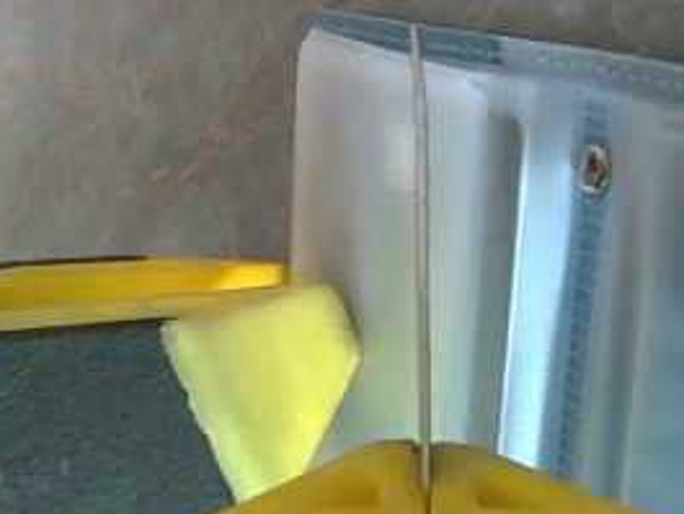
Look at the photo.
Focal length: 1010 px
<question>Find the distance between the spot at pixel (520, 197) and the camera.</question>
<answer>Approximately 14.0cm.</answer>
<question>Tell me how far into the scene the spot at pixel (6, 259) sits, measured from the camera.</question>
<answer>Approximately 44.9cm.</answer>
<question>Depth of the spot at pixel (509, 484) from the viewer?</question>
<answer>Approximately 8.5cm.</answer>
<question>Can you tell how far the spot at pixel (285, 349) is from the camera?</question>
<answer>Approximately 16.2cm.</answer>
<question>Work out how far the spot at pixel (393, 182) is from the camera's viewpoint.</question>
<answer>Approximately 16.2cm.</answer>
